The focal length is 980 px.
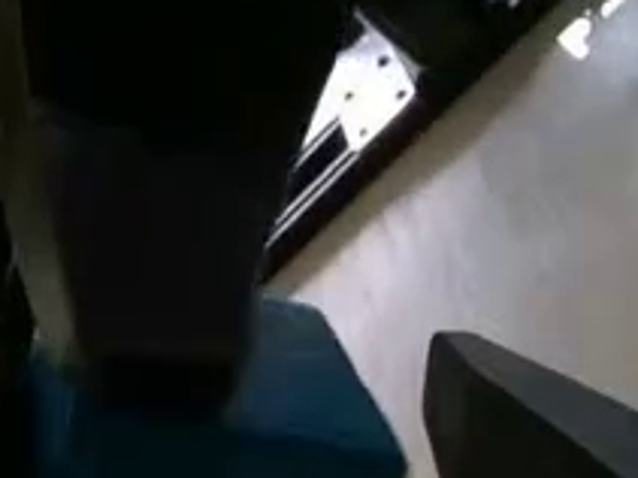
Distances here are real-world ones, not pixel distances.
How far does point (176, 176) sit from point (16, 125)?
19 mm

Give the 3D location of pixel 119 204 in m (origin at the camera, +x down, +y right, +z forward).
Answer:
(-0.003, -0.019, 0.092)

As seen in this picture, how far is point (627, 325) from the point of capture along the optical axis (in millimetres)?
390

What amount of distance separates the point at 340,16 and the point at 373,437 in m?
0.066

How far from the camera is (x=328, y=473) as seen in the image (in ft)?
0.282

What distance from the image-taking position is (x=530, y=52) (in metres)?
0.550

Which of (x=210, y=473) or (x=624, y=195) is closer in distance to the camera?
(x=210, y=473)

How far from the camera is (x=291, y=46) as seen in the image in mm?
132

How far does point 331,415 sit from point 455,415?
0.059ft

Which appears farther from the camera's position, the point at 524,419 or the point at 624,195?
the point at 624,195

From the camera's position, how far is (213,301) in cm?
8.7

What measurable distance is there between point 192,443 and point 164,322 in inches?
0.40

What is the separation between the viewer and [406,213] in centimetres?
55.0

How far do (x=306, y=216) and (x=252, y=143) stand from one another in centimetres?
49.9

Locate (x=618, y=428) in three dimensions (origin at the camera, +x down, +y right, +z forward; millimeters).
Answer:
(15, 23, 87)

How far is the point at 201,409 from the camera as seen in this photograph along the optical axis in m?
0.082

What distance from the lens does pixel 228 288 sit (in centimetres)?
9.0

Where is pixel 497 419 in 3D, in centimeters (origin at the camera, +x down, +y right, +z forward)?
(1.6, 1.5, 9.4)

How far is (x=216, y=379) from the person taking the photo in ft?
0.271
